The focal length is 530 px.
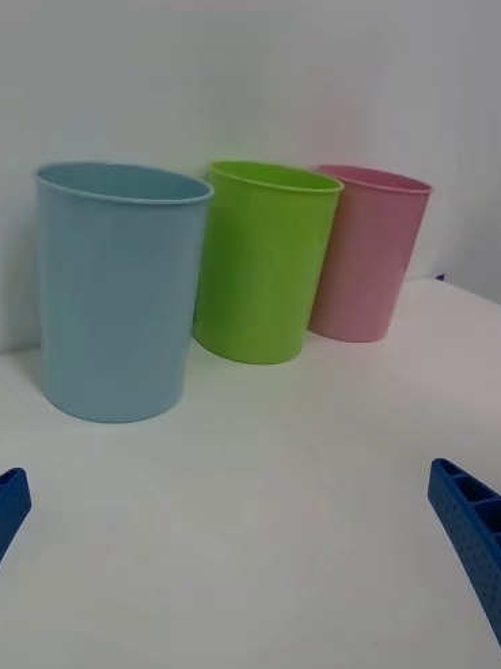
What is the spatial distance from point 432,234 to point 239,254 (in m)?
0.542

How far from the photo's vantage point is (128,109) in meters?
0.573

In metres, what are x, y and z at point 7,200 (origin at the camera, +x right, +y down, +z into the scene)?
(-0.249, -0.137, 0.535)

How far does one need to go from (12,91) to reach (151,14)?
169 millimetres

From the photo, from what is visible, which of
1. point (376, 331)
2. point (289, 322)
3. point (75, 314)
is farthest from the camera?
point (376, 331)

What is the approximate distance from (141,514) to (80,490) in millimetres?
58

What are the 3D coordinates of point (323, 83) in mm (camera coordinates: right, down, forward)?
(99, -339, 718)

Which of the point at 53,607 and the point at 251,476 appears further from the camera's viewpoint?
the point at 251,476

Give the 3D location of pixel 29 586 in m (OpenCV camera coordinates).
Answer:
(-0.146, 0.166, 0.346)

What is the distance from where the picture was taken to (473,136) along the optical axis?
96.7 centimetres

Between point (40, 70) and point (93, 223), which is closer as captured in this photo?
point (93, 223)

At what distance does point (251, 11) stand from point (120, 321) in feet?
1.349

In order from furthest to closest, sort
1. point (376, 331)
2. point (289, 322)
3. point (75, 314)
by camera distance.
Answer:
point (376, 331)
point (289, 322)
point (75, 314)

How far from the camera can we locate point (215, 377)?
24.96 inches

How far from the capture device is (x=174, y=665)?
31.0 centimetres

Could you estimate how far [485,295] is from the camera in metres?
1.242

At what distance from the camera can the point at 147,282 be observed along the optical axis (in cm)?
45.6

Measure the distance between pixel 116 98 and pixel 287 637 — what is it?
0.522 meters

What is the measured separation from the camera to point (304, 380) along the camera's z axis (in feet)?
2.155

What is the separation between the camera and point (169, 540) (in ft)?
1.302

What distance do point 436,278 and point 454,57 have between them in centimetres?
41.0

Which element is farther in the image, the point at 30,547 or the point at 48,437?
the point at 48,437

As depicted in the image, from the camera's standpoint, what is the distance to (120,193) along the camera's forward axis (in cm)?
56.7
